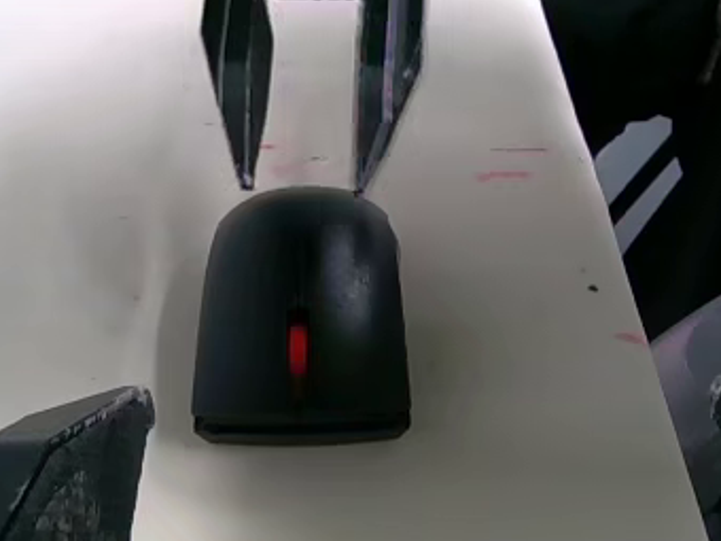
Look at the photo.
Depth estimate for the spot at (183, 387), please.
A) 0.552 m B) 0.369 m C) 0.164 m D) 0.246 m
D) 0.246 m
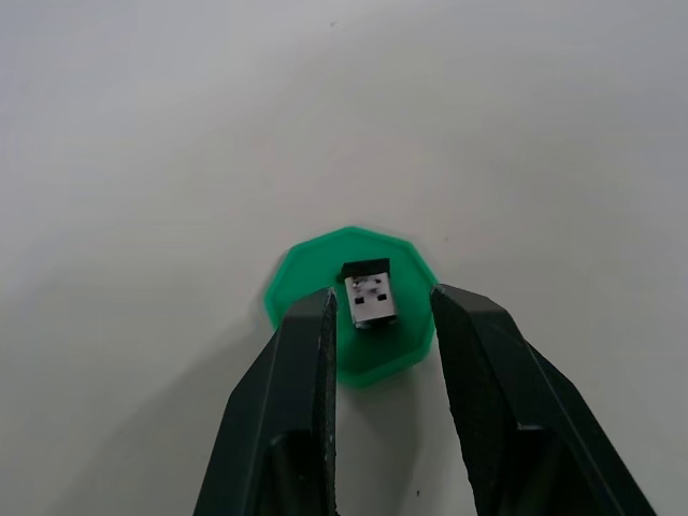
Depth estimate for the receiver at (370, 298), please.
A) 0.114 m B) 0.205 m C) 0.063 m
A) 0.114 m
